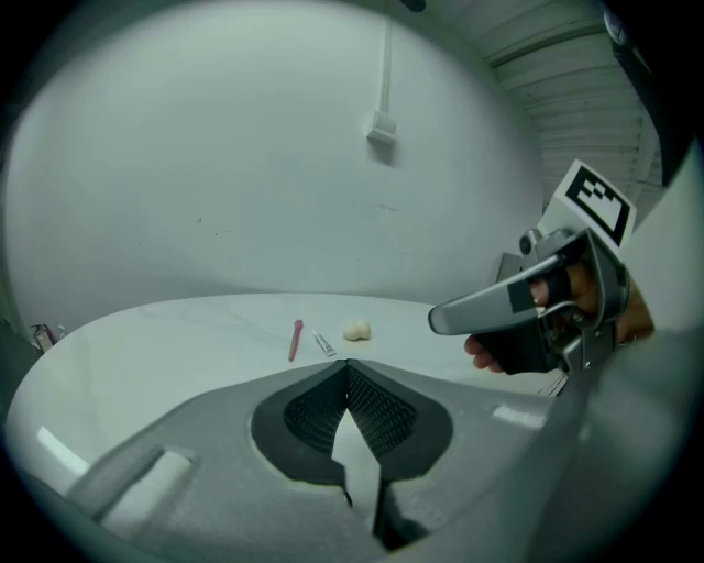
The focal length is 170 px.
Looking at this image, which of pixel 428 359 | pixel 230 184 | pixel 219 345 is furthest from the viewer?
pixel 230 184

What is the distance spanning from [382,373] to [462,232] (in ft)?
2.81

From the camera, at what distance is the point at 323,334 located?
34.6 cm

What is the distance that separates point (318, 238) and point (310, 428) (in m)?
0.50

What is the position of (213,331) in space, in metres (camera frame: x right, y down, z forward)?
(-0.284, 0.107, 0.282)

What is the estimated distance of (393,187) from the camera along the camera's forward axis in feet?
1.75

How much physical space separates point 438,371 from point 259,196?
24.40 inches

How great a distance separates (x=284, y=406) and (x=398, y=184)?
2.152 ft

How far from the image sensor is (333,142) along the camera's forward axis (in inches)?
17.00

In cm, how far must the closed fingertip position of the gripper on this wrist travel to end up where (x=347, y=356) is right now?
20.3

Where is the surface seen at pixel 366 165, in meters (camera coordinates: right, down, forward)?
(0.056, -0.381, 0.484)

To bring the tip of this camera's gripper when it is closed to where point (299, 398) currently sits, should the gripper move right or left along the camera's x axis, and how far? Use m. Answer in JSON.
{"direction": "left", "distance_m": 0.030}

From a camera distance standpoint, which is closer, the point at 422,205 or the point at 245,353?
the point at 245,353

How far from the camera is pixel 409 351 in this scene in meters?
0.32

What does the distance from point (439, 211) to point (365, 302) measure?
0.50 meters

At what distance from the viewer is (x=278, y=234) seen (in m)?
0.47

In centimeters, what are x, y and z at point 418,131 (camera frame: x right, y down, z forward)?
(26.9, -58.6, 49.4)

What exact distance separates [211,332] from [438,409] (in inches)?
15.57

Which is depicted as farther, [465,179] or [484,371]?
[465,179]

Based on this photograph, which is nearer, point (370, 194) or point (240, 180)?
point (240, 180)

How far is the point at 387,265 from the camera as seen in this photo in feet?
2.01

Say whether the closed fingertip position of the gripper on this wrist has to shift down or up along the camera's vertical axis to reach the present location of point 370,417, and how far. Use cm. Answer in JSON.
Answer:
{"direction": "down", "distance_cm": 2.5}

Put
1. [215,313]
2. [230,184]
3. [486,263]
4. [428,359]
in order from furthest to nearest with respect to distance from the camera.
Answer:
[486,263] > [230,184] > [215,313] > [428,359]

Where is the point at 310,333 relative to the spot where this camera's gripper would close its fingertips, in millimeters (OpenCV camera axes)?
(-92, 62, 232)

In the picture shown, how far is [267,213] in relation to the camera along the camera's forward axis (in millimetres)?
442

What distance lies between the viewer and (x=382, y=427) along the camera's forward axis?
6.9 cm

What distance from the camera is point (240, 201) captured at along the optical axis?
40.6 cm
